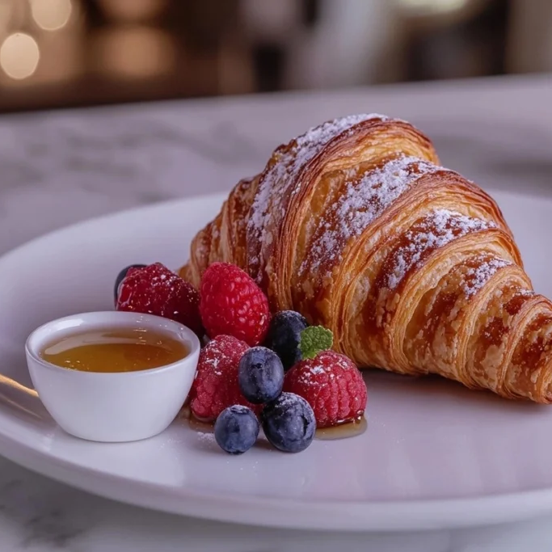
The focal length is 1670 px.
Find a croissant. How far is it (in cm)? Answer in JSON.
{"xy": [398, 263], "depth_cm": 54.0}
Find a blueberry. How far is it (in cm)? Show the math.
Position in the image: (288, 423)
Edges: (280, 393), (297, 452)
Size in pixels = √((297 - 280)² + (452 - 393)²) = 61 px
Actual size ≈ 1.8 cm
Distance from the camera = focal length · actual size / size in pixels = 1670 · 1.8 / 61 = 49.3 cm
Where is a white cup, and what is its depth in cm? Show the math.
Position in the image: (112, 390)
Edges: (31, 376), (190, 385)
Size in pixels = √((190 - 31)² + (385 - 376)²) = 159 px
Actual size ≈ 4.6 cm
Distance from the camera = focal length · actual size / size in pixels = 1670 · 4.6 / 159 = 48.3 cm
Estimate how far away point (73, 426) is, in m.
0.483
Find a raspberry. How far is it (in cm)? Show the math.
Position in the image: (159, 295)
Edges: (121, 280), (200, 312)
Size in pixels = √((200 - 121)² + (312 - 280)²) = 85 px
Actual size ≈ 2.8 cm
Distance from the camera = focal length · actual size / size in pixels = 1670 · 2.8 / 85 = 55.0 cm
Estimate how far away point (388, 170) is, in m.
0.556
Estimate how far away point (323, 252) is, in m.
0.543
